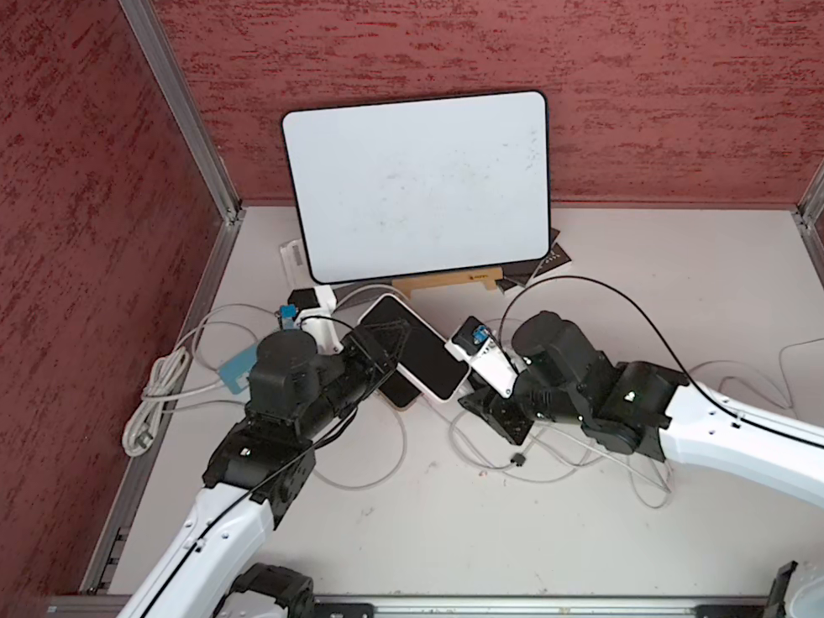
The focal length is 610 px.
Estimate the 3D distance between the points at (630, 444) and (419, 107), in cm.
60.7
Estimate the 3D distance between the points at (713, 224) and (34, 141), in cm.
112.5
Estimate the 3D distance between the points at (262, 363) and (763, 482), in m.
0.457
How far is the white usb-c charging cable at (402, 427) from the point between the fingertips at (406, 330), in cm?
23.3
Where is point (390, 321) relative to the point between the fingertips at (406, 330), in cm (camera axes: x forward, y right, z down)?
-1.4, -1.8, -1.3
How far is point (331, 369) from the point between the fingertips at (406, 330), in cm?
12.7
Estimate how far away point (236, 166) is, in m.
1.195
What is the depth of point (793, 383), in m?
0.988
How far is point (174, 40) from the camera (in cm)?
99.6
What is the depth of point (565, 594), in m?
0.790
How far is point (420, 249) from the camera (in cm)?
101.4
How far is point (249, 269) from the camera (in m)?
1.132
